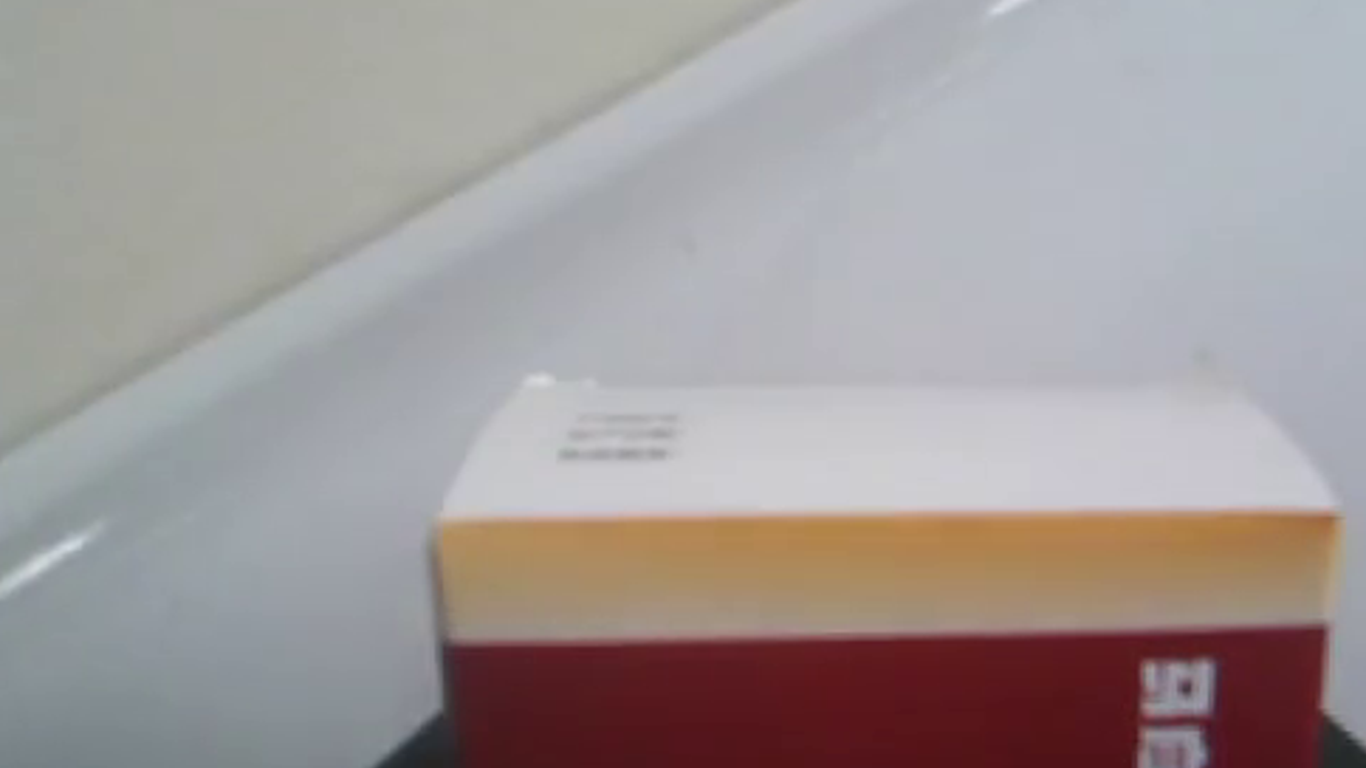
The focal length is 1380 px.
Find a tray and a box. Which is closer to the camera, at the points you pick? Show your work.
Tray: at (1305, 91), depth ~ 18.4 cm
Box: at (884, 715), depth ~ 9.0 cm
Comparison: 9.0 < 18.4
Answer: box
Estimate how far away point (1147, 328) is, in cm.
18.3
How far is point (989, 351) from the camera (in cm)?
18.0
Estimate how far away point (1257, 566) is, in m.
0.090
